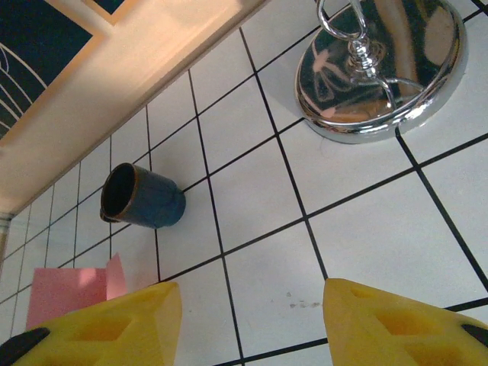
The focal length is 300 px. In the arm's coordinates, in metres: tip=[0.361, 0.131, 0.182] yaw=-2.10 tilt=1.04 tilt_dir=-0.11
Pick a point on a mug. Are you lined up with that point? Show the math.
Mug: at (141, 197)
Going straight down, the gripper lands at: (385, 311)
Gap right in the image ≈ -0.200 m
Gap up in the image ≈ 0.117 m
Image right, in the arm's axes = (cos(yaw), sin(yaw)) = (cos(-2.10), sin(-2.10)) = (-0.505, -0.863)
Image up, in the arm's axes = (-sin(yaw), cos(yaw)) = (0.863, -0.505)
Move = gap right · image right + gap up · image up = -0.200 · (-0.505, -0.863) + 0.117 · (0.863, -0.505) = (0.202, 0.114) m
New position = tip + move = (0.361, 0.131) + (0.202, 0.114) = (0.563, 0.245) m
Length of the move = √(0.202² + 0.114²) = 0.232 m
Lined up (within 0.02 m)? 0.232 ≥ 0.02, so no
